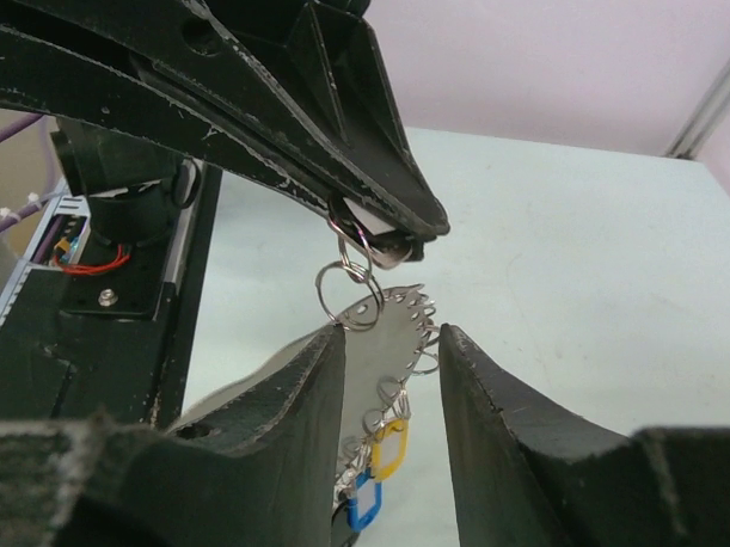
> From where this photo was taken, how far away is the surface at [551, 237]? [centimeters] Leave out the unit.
58.9
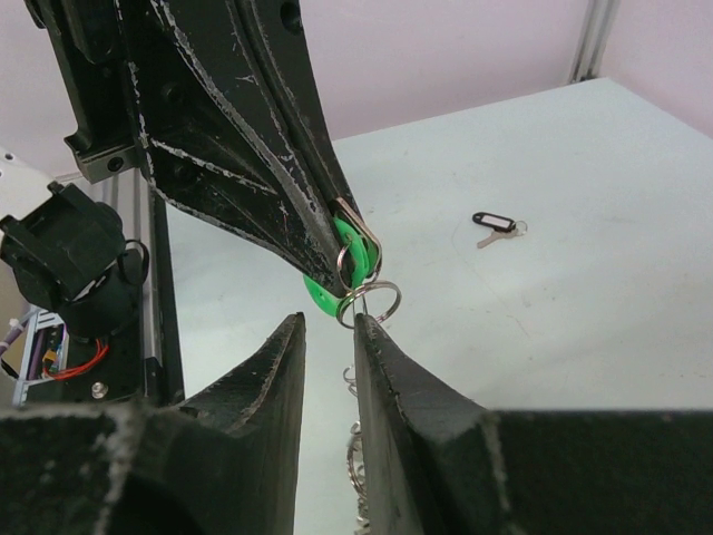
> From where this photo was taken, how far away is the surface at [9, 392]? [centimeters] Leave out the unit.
42.2
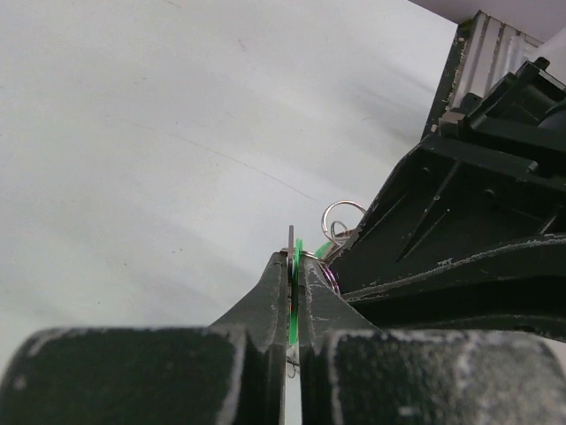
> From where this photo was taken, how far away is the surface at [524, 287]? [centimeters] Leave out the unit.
13.6
